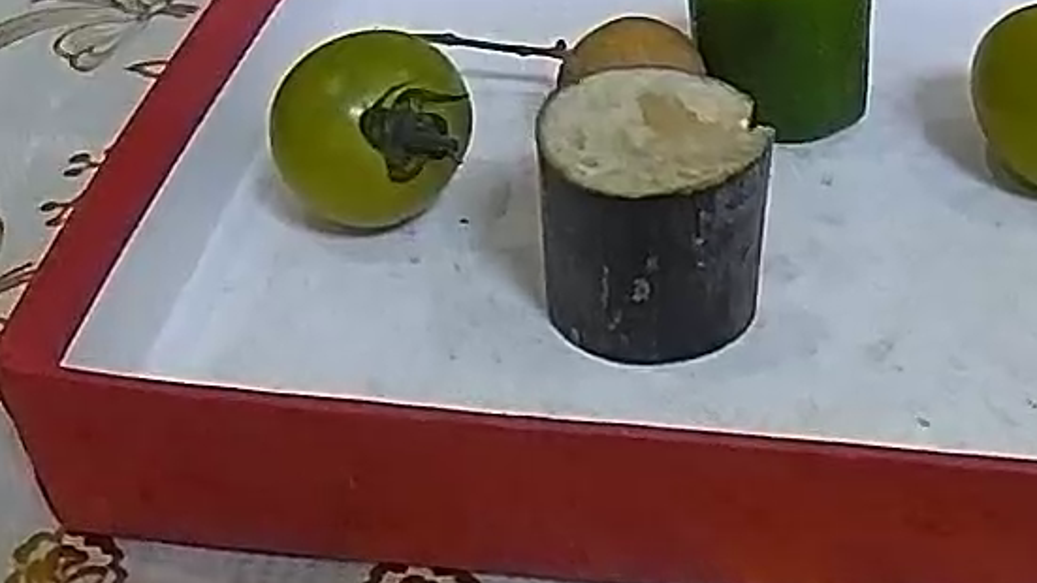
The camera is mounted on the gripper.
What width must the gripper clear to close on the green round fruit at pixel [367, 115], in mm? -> 34 mm
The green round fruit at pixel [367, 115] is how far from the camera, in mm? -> 222 mm
